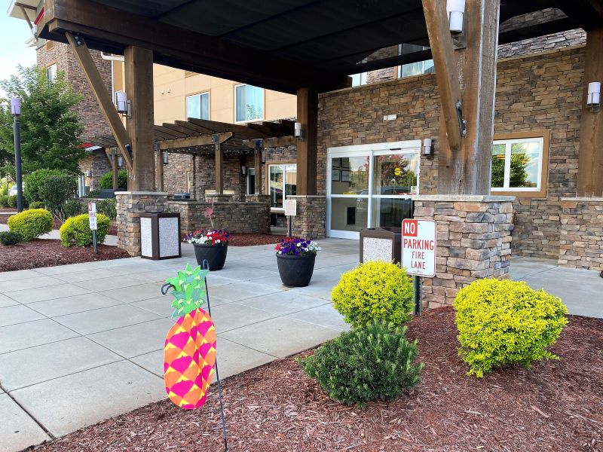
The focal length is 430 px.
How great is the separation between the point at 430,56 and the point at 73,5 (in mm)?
8385

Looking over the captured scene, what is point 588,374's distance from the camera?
3221 millimetres

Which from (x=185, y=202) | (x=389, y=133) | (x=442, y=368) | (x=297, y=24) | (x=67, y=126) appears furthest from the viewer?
(x=67, y=126)

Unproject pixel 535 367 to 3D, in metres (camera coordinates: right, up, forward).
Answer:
(1.78, -1.08, 3.31)

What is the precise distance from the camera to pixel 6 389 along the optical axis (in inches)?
127

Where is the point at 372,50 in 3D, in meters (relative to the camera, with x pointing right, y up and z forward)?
(1.90, 4.68, 11.61)

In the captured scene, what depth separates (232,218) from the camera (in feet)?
49.6

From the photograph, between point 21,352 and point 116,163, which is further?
point 116,163

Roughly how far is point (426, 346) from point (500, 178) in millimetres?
7698

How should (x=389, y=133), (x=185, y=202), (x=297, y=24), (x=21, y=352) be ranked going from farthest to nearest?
(x=185, y=202)
(x=389, y=133)
(x=297, y=24)
(x=21, y=352)

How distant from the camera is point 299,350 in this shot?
13.1 ft

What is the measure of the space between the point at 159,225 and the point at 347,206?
6.09m

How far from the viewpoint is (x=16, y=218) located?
11281mm

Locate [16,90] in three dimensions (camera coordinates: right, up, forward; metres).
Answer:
(-12.12, 5.75, 18.47)

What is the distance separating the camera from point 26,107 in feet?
60.2

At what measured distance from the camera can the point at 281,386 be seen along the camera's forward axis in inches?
123

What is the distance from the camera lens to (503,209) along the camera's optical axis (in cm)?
520

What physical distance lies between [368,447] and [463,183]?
349cm

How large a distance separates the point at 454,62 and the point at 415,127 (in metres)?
7.01

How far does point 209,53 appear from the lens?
34.8 feet

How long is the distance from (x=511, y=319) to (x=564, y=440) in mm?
749

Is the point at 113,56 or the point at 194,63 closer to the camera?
the point at 194,63

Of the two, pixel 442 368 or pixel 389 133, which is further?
pixel 389 133
